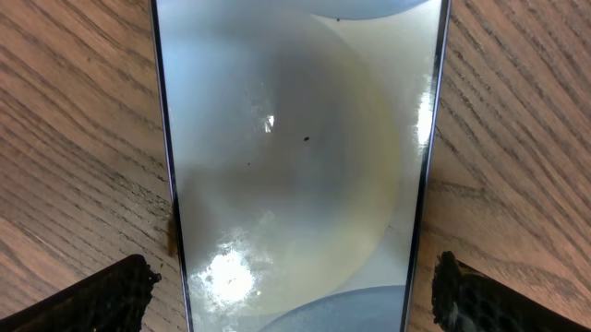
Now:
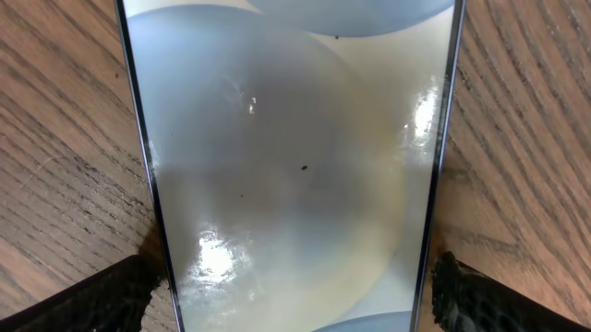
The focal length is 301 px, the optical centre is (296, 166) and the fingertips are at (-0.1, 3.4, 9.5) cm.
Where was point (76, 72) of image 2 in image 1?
[55, 60]
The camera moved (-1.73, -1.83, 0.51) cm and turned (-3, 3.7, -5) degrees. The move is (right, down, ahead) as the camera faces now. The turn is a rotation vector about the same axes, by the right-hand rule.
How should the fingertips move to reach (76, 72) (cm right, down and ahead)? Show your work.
In image 1: (55, 60)
Lens distortion: small
Corrected for the turn = (55, 60) rotated by (3, -3.7, 5) degrees = (27, 12)
Parallax in y = 12 − 72 = -60 px
Pixels from centre = 12 − 166 = -154 px
Depth = (focal length × move down − pixels from centre × move ahead) / parallax = (301 × (-1.83) − (-154) × 0.51) / (-60) = (-550.83 − (-78.54)) / (-60) = -472.29 / (-60) = 7.9 cm
Right of the camera = (x − centre x) × depth / focal length = (76 − 296) × 7.9 / 301 = -5.8 cm
Down from the camera = (y − centre y) × depth / focal length = (72 − 166) × 7.9 / 301 = -2.5 cm
Offset = (right, down, depth) − fingertips = (-5.8, -2.5, 7.9) − (-0.1, 3.4, 9.5) = (-5.7, -5.9, -1.6) cm
If I closed now, would that point be between the fingertips? no
